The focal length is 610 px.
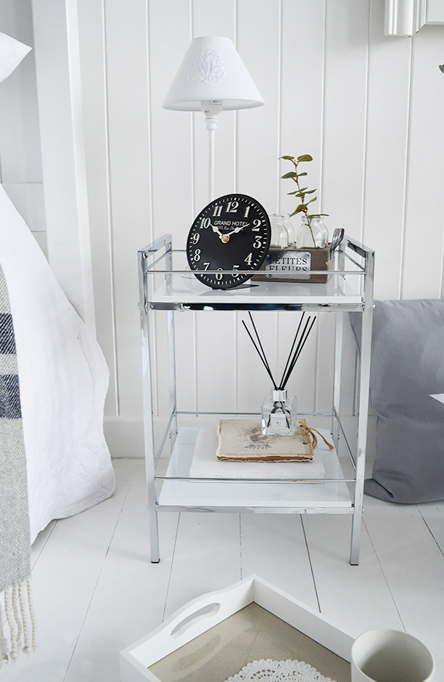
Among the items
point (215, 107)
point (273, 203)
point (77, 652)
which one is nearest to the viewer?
point (77, 652)

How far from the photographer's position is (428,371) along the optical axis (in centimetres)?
153

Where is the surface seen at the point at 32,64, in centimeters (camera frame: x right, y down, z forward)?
(-48, -70, 154)

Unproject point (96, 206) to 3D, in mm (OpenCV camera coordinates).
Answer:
(-341, -368, 1661)

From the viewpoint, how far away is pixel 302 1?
1.51 meters

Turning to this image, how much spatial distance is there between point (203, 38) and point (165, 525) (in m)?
1.11

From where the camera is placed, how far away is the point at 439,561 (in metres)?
1.34

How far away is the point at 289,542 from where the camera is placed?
1.42 metres

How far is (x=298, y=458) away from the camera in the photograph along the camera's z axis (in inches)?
54.3

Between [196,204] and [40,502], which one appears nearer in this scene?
[40,502]

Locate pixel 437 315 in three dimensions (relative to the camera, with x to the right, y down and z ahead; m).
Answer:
(0.56, -0.07, 1.59)

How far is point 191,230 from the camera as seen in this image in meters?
1.27

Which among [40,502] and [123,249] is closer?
[40,502]

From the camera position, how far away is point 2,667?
37.1 inches

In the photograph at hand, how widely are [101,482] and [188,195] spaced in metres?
0.79

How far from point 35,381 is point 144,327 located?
0.29 metres

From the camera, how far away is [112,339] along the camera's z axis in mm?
1743

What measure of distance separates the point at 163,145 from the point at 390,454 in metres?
1.00

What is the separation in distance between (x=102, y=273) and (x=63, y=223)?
198 mm

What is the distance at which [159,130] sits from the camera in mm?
1604

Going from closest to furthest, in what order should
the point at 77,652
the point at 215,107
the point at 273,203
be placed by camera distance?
the point at 77,652, the point at 215,107, the point at 273,203

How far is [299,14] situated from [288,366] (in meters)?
0.90

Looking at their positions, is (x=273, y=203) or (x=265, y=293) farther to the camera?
(x=273, y=203)
